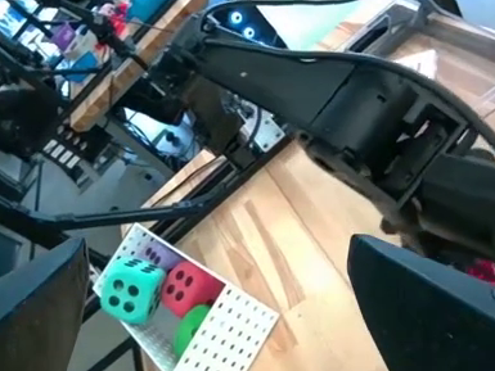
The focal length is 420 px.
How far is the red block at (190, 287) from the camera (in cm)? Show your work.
True size ≈ 7.6 cm
Edges: (175, 312), (202, 270)
Apparent size = sqrt((202 - 175)^2 + (312 - 270)^2) = 50 px
Depth = focal length * true size / apparent size = 420 * 7.6 / 50 = 63.8 cm
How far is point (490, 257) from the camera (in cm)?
24.4
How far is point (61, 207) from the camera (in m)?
3.377
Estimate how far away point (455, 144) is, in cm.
26.4
